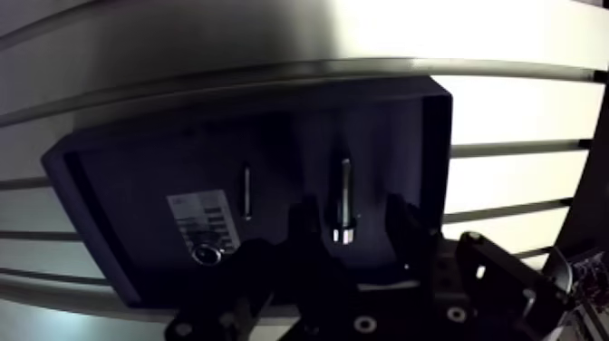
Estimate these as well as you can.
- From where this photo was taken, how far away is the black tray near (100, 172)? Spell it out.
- Nineteen centimetres.
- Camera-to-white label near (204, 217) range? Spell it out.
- Twenty centimetres.
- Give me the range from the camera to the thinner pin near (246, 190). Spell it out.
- Nineteen centimetres.
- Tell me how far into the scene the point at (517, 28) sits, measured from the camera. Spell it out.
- Fifteen centimetres.
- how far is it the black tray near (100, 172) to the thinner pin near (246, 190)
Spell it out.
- Nine centimetres.
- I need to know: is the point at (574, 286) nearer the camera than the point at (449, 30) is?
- No.
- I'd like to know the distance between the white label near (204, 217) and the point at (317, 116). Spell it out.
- Nine centimetres.
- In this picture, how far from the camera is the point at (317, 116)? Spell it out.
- Seventeen centimetres.
